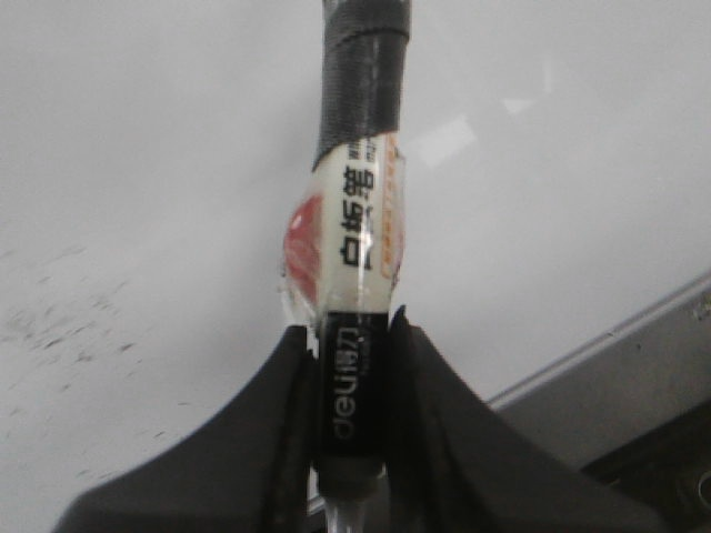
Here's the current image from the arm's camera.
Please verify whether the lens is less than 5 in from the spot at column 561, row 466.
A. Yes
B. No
A
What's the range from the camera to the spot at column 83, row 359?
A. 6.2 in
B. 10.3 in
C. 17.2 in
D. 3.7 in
B
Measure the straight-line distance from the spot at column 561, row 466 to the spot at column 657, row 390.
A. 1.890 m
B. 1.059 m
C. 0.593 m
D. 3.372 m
B
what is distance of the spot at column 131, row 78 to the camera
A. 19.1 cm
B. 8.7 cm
A
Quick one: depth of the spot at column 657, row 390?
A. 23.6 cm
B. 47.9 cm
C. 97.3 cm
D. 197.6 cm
C
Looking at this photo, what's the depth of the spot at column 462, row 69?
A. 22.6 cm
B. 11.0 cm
A
